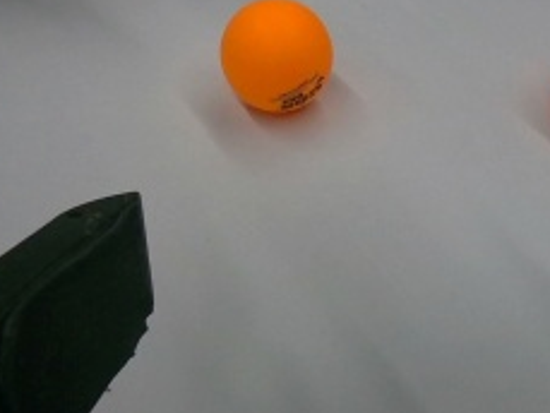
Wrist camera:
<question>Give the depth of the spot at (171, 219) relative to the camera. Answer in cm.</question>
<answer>roughly 17.3 centimeters</answer>
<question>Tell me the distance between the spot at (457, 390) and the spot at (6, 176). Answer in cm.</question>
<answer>roughly 15.6 centimeters</answer>
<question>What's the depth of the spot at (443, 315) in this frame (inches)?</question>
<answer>roughly 5.9 inches</answer>
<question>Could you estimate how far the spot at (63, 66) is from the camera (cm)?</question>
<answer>roughly 22.0 centimeters</answer>
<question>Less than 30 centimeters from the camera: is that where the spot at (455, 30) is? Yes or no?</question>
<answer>yes</answer>
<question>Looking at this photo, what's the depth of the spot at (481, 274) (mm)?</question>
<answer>roughly 156 millimeters</answer>
